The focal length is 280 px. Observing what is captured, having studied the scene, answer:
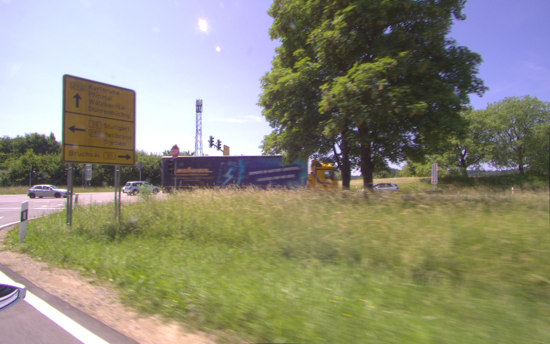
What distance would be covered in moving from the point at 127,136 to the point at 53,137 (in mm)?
73276

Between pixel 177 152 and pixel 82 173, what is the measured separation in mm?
51471

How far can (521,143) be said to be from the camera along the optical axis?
1570 inches

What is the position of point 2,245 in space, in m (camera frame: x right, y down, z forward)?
(-6.52, 1.56, 6.72)

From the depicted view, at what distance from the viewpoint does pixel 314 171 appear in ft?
84.1

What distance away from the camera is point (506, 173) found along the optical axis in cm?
4442

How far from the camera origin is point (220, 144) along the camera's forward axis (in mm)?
34879

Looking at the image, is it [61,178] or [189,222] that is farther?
[61,178]

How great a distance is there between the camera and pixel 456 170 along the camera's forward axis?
4346 centimetres

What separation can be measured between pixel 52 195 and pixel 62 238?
31056mm

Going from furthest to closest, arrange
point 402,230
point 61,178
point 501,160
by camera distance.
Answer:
point 61,178, point 501,160, point 402,230

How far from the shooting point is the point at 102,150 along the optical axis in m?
8.85

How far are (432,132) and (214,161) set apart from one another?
64.6ft

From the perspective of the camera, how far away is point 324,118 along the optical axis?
1331 centimetres

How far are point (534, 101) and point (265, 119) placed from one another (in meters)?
47.6

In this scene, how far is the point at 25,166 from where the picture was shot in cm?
5527

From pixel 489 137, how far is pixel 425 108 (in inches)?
1759

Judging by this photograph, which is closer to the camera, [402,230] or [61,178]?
[402,230]

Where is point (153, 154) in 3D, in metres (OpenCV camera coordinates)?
(-34.29, -6.02, 78.83)

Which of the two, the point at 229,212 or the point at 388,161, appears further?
the point at 388,161

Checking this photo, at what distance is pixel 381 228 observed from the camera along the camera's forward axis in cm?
570

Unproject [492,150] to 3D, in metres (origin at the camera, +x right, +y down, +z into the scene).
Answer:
(30.83, -3.62, 39.92)

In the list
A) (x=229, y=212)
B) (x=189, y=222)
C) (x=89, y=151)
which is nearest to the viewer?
(x=189, y=222)
